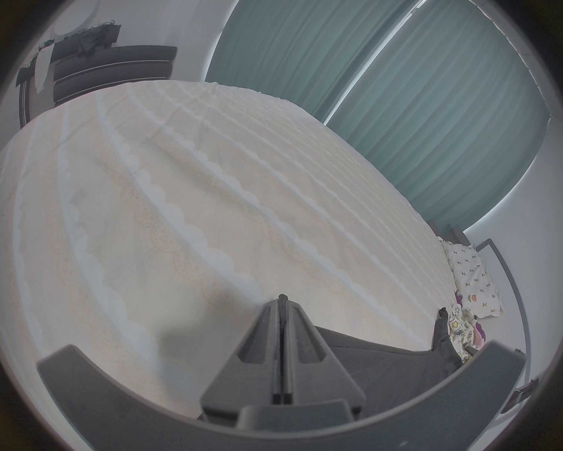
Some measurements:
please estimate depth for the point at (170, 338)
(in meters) Maybe 0.066 m.
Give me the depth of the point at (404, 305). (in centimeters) I'd say 19.3 cm.
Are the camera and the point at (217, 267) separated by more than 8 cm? yes
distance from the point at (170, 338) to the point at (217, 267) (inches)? Best guess: 2.3 in.
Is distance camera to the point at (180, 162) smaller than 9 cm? no
